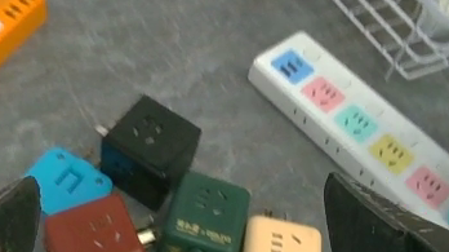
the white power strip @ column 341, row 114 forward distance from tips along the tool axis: 23.2 centimetres
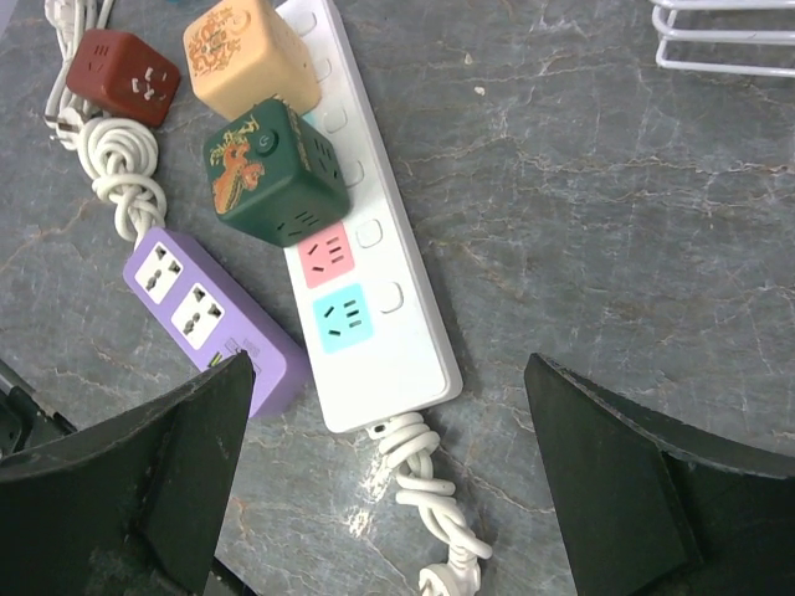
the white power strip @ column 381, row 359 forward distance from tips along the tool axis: 6.7 centimetres
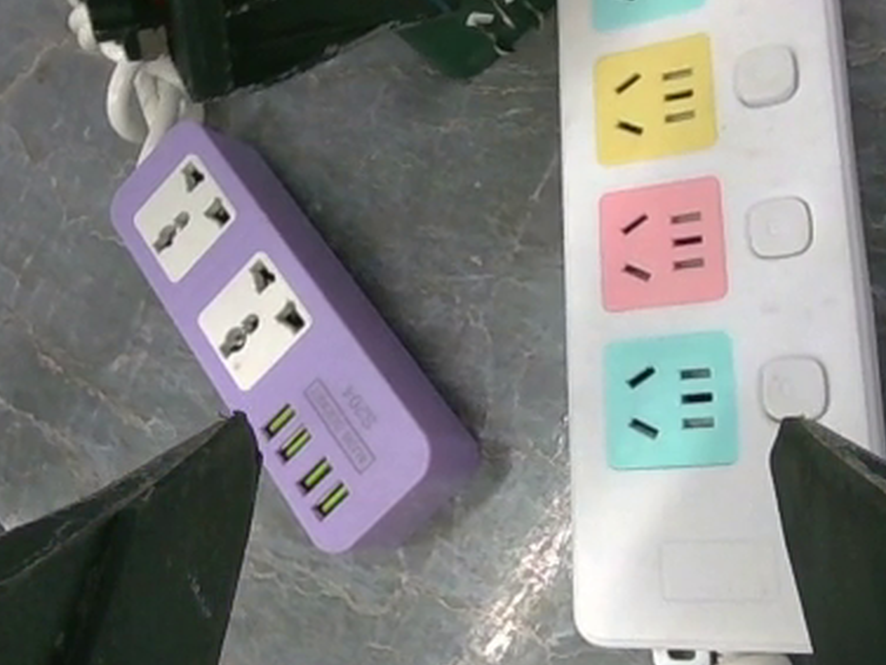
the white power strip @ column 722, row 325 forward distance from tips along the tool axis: 6.9 centimetres
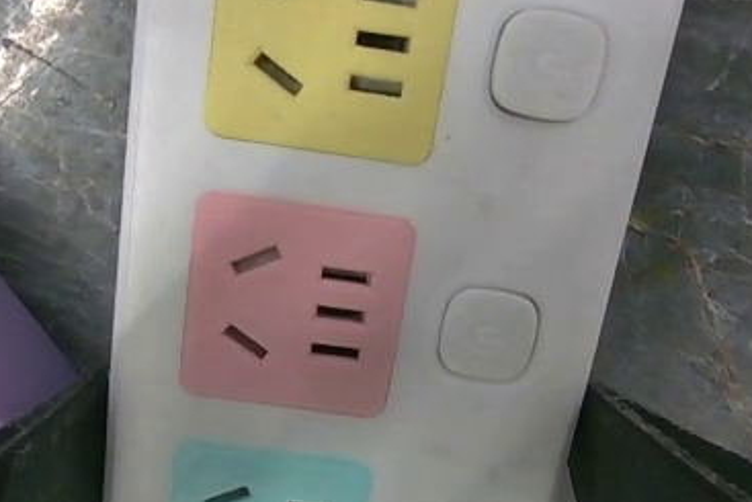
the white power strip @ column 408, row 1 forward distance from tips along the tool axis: 2.4 centimetres
